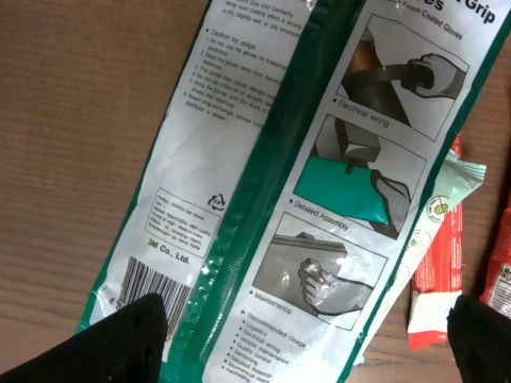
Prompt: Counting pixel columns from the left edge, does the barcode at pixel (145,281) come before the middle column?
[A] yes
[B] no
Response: A

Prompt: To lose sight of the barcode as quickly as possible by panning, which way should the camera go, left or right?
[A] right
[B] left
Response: A

